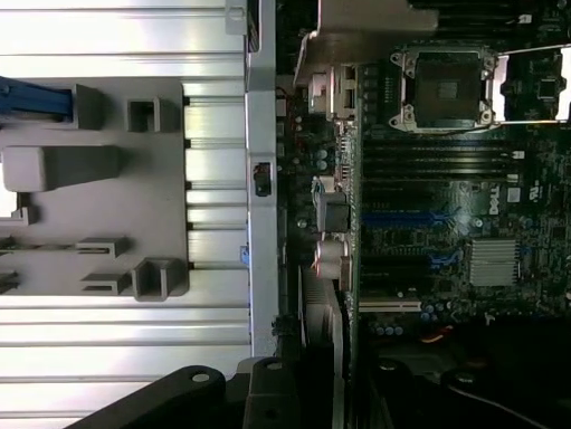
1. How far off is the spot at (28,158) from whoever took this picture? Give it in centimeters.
27.9 cm
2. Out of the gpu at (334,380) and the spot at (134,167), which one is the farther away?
the spot at (134,167)
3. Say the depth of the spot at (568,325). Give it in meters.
0.406 m
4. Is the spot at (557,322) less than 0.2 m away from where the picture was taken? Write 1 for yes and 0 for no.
0
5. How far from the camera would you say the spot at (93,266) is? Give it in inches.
17.1 in
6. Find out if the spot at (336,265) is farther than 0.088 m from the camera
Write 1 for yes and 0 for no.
1
